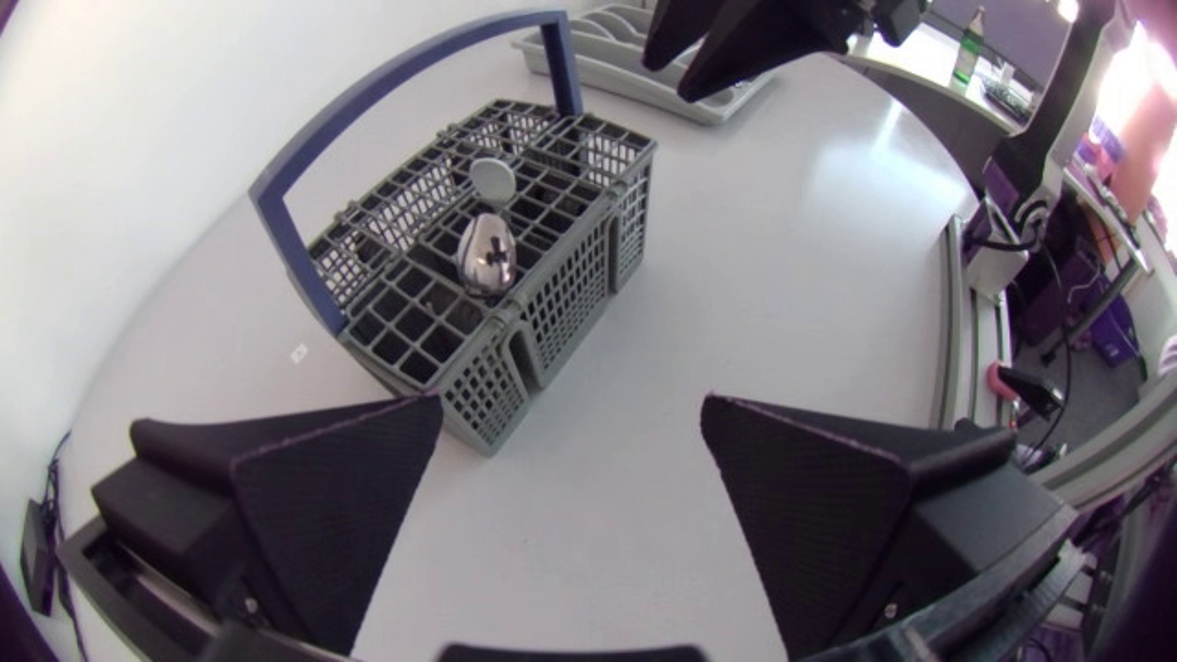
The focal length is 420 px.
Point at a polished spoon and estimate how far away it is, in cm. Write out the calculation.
Pixel: (482, 249)
Edge pixels: (485, 214), (485, 293)
Size in pixels = 293 - 214 = 79 px
Physical size ≈ 3.7 cm
Depth = focal length · physical size / size in pixels = 420 · 3.7 / 79 = 19.7 cm
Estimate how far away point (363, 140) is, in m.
0.529
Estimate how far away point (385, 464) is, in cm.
7.0
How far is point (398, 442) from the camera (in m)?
0.077
